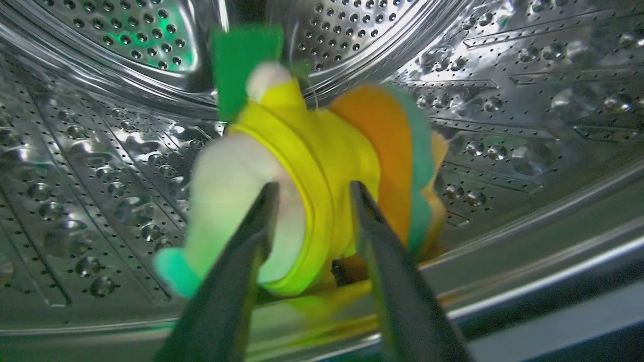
the point at column 533, row 278 depth estimate (inches) = 3.4
the point at column 449, row 276 depth estimate (inches) = 3.9
the point at column 555, row 336 depth estimate (inches) = 3.0
